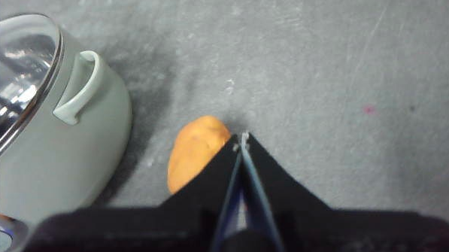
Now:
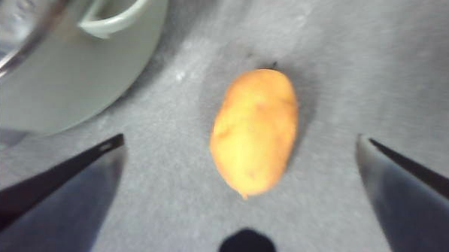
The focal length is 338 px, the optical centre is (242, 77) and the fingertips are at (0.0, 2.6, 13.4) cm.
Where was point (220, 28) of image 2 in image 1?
[175, 118]
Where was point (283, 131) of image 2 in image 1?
[215, 147]
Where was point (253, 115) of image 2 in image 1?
[190, 144]
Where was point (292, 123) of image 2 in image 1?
[221, 141]
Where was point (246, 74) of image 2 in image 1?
[187, 127]
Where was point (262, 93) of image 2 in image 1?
[195, 129]
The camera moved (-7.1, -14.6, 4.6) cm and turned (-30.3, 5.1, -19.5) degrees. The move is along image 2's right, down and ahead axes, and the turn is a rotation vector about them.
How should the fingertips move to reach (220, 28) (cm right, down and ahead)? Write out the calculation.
Match in image 1: (175, 118)
Lens distortion: small
Without the rotation = (175, 118) rotated by (30.3, -5.1, 19.5) degrees = (157, -102)
Parallax in y = -102 − 28 = -130 px
Pixels from centre = -102 − 77 = -179 px
Depth = (focal length × move down − pixels from centre × move ahead) ÷ parallax = (338 × (-14.6) − (-179) × 4.6) ÷ (-130) = (-4934.8 − (-823.4)) ÷ (-130) = -4111.4 ÷ (-130) = 31.6 cm
Right of the camera = (x − centre x) × depth ÷ focal length = (220 − 242) × 31.6 ÷ 338 = -2.1 cm
Down from the camera = (y − centre y) × depth ÷ focal length = (28 − 77) × 31.6 ÷ 338 = -4.6 cm
Offset = (right, down, depth) − fingertips = (-2.1, -4.6, 31.6) − (0.0, 2.6, 13.4) = (-2.1, -7.2, 18.2) cm
Would closing now pinch that exact spot? no
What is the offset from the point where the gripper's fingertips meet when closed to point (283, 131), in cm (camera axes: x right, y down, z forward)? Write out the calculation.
Match in image 1: (215, 147)
Lens distortion: small
Without the rotation = (215, 147) rotated by (30.3, -5.1, 19.5) degrees = (191, -53)
Parallax in y = -53 − 131 = -184 px
Pixels from centre = -53 − 77 = -130 px
Depth = (focal length × move down − pixels from centre × move ahead) ÷ parallax = (338 × (-14.6) − (-130) × 4.6) ÷ (-184) = (-4934.8 − (-598)) ÷ (-184) = -4336.8 ÷ (-184) = 23.6 cm
Right of the camera = (x − centre x) × depth ÷ focal length = (283 − 242) × 23.6 ÷ 338 = 2.9 cm
Down from the camera = (y − centre y) × depth ÷ focal length = (131 − 77) × 23.6 ÷ 338 = 3.8 cm
Offset = (right, down, depth) − fingertips = (2.9, 3.8, 23.6) − (0.0, 2.6, 13.4) = (2.9, 1.2, 10.2) cm
Would closing now pinch that exact spot? no
